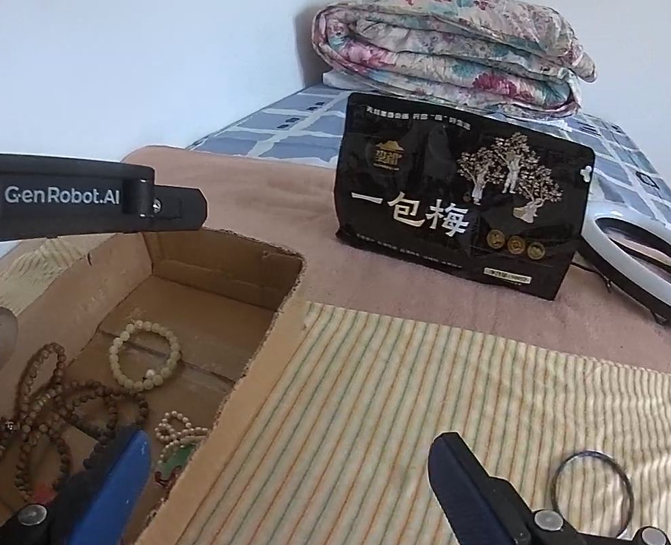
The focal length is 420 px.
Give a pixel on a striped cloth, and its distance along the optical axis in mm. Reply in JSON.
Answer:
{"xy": [349, 456], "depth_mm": 234}

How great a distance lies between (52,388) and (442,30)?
1.076 metres

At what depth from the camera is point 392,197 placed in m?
0.377

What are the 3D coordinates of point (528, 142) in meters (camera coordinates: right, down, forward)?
(0.169, -0.115, 0.321)

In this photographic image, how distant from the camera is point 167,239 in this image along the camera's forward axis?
1.094 feet

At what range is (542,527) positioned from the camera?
0.065 metres

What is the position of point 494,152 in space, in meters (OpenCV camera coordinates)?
(0.140, -0.107, 0.335)

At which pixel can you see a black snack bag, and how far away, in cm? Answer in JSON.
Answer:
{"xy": [464, 201], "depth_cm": 36.2}

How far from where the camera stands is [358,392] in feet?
0.894

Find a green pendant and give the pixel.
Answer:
[177, 460]

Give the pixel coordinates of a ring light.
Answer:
(652, 268)

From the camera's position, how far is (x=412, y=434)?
0.814 ft

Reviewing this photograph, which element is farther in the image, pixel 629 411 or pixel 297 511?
pixel 629 411

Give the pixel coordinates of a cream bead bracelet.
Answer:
[144, 356]

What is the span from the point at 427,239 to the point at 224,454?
262mm

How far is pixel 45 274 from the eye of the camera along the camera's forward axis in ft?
1.196

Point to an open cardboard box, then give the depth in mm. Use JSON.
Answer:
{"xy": [282, 336], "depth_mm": 259}

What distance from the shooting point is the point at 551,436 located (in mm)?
243

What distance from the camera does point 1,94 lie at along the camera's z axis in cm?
34.9

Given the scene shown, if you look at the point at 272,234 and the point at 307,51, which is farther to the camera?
the point at 307,51

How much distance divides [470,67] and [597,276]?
76.1cm

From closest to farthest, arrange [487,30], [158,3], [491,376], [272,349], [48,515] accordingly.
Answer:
1. [48,515]
2. [272,349]
3. [491,376]
4. [158,3]
5. [487,30]

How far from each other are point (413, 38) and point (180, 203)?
39.78 inches
